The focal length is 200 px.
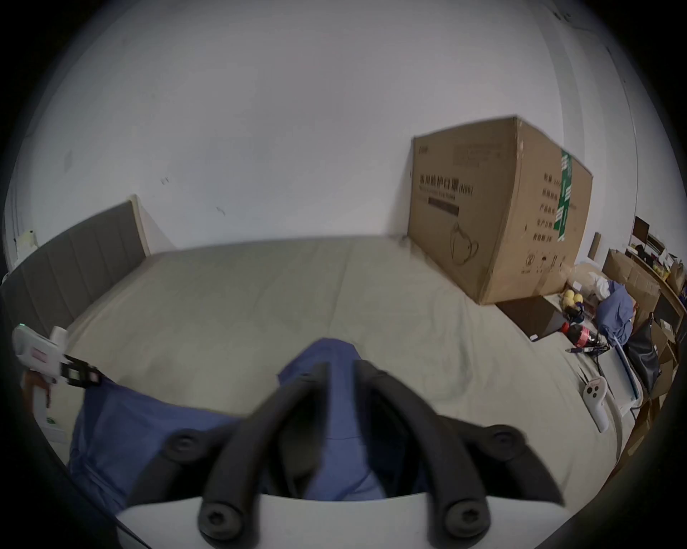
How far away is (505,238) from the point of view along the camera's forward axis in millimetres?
380

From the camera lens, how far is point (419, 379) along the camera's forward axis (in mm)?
297

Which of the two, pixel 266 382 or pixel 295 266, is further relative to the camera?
pixel 295 266

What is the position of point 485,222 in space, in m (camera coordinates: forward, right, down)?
(0.437, 0.369, -0.138)

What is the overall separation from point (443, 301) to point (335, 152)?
0.742m

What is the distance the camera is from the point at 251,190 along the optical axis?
0.825 meters

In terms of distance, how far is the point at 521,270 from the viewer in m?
0.426

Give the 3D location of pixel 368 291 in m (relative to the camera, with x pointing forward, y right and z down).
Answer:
(0.531, 0.066, 0.044)

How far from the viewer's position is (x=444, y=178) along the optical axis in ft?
1.982

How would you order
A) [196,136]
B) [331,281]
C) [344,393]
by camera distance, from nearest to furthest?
1. [344,393]
2. [331,281]
3. [196,136]

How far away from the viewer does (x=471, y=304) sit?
0.473m

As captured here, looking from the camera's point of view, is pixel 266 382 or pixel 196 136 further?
pixel 196 136

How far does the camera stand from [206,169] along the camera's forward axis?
739 millimetres

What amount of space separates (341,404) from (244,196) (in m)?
0.924

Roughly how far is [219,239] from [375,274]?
2.661 feet

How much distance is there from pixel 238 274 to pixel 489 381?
728 millimetres

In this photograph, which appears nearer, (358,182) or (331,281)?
(331,281)

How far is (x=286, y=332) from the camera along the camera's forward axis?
0.395 metres

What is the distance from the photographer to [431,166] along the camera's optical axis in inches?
26.55

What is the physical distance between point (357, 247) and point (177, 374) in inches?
28.64

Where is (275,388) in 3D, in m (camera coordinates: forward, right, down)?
(0.281, -0.109, 0.182)

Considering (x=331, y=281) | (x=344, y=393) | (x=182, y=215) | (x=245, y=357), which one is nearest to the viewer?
(x=344, y=393)

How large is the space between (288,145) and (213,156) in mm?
365
